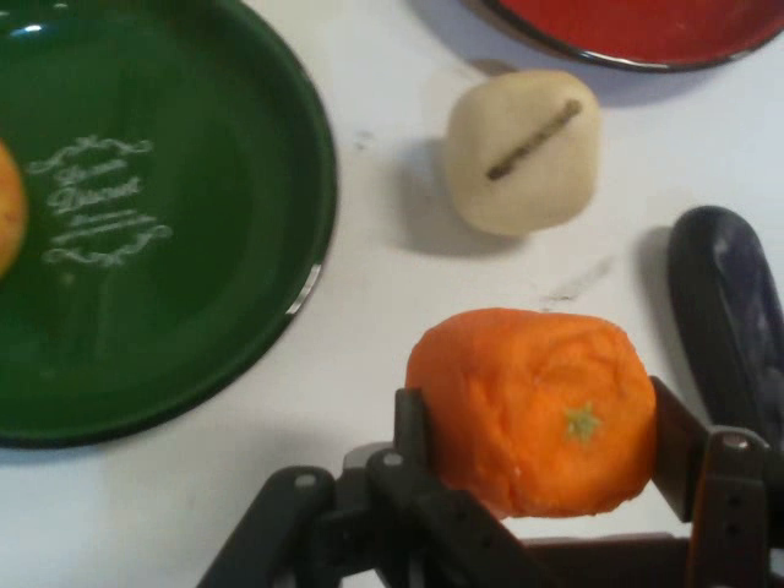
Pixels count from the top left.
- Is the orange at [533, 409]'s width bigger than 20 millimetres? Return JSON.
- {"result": true}
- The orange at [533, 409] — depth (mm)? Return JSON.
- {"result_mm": 153}
